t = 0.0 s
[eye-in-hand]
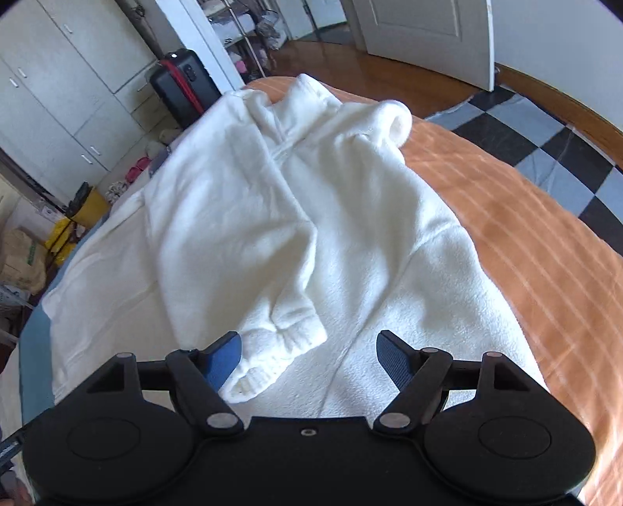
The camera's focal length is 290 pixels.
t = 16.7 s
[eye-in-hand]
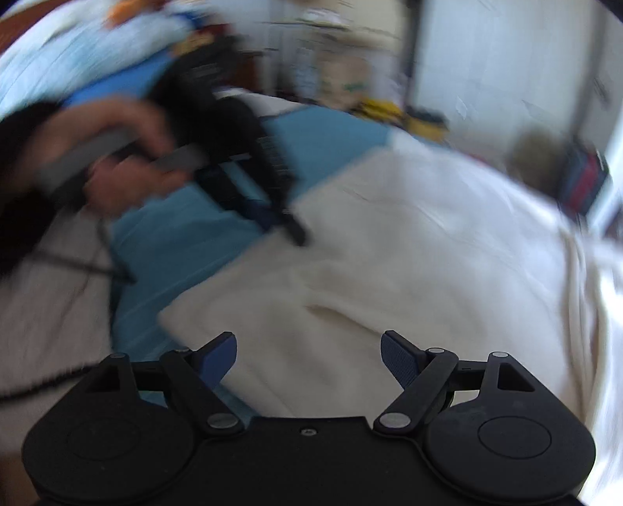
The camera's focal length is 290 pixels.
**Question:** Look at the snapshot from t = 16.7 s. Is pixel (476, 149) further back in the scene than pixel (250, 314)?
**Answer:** Yes

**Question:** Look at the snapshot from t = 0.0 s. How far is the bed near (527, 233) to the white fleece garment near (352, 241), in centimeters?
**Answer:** 17.2 cm

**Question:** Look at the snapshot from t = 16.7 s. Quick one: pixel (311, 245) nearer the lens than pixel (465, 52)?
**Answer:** Yes

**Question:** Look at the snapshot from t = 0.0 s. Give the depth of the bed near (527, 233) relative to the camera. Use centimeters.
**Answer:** 22.1 cm

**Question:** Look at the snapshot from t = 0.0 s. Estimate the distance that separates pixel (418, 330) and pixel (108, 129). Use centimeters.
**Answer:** 191.4 cm

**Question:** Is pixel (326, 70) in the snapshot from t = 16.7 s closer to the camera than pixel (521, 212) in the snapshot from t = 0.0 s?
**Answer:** No

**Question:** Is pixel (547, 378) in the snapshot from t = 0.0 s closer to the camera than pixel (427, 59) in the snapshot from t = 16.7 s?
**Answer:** Yes

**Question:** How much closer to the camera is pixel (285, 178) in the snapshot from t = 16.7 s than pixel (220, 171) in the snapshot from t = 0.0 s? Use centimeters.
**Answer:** 18.8 cm

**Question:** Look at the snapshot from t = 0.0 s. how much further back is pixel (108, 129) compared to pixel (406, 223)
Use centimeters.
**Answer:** 113.0 cm

